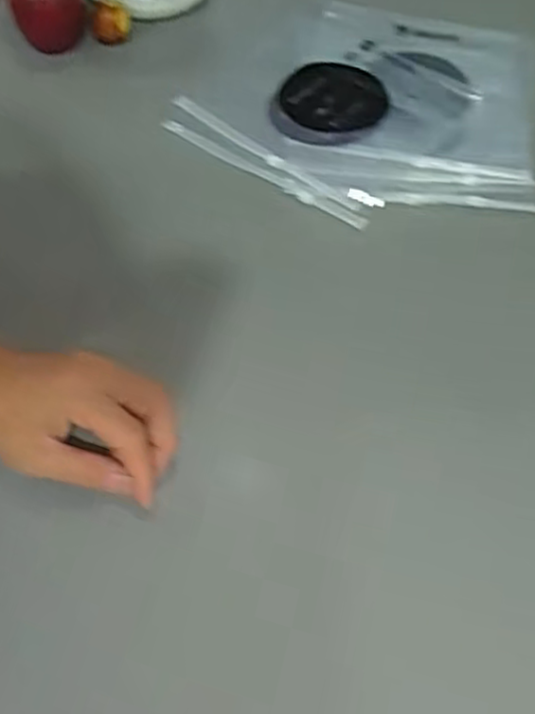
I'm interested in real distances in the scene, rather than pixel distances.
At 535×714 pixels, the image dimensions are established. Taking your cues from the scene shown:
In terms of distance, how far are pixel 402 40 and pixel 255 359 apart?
0.333 m

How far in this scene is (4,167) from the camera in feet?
1.921

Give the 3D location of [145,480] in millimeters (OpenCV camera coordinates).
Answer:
(-74, 74, 411)

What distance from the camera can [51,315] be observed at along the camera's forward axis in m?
0.592

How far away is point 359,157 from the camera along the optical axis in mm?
587

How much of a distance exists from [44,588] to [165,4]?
516mm

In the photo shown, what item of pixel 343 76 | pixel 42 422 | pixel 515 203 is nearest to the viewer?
pixel 42 422

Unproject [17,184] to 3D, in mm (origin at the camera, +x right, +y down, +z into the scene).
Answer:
(-209, -143, 583)

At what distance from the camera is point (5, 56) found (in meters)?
0.632

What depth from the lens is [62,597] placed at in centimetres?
42.3

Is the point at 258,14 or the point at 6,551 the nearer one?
the point at 6,551

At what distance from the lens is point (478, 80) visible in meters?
0.667

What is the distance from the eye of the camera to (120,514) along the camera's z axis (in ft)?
1.399

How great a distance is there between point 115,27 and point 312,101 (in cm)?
18.8

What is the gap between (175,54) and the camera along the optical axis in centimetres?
65.1

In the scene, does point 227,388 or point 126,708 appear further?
point 227,388

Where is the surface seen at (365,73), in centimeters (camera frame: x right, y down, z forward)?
(8.4, -24.6, 64.2)

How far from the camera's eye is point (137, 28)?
0.669 metres

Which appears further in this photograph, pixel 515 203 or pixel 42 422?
pixel 515 203

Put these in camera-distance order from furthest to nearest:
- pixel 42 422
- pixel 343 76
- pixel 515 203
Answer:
pixel 343 76, pixel 515 203, pixel 42 422

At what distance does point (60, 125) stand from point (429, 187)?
31.9cm

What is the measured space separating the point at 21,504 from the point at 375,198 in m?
0.351

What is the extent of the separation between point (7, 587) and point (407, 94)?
50.7cm
